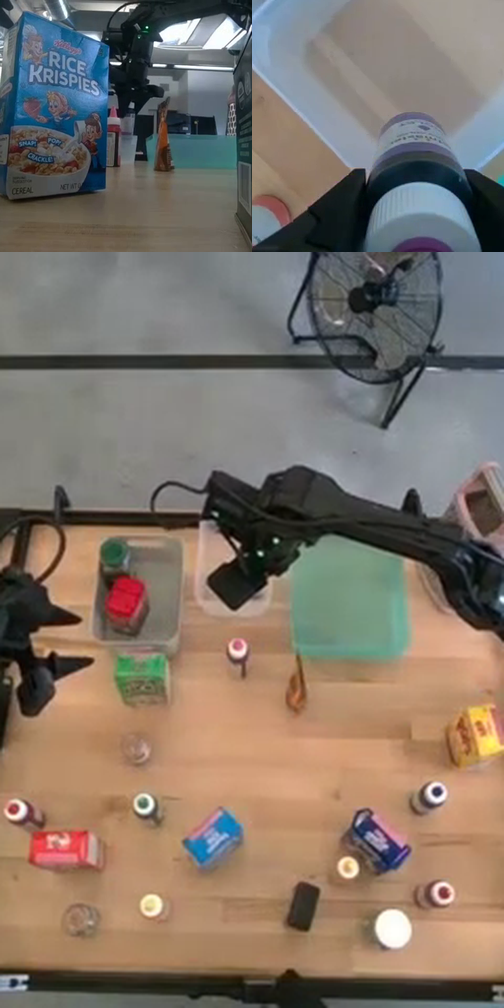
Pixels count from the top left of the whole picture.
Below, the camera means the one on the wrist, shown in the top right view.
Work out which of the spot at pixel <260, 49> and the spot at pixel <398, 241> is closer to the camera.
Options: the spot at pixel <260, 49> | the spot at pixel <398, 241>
the spot at pixel <398, 241>
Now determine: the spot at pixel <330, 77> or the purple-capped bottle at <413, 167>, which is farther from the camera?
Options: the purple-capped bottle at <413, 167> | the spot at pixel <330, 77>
the spot at pixel <330, 77>
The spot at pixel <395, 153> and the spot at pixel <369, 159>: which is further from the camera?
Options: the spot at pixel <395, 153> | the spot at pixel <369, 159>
the spot at pixel <369, 159>
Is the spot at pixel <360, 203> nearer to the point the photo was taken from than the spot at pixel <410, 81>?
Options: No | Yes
Yes
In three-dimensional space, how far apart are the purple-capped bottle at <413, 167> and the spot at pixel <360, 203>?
1.7 cm
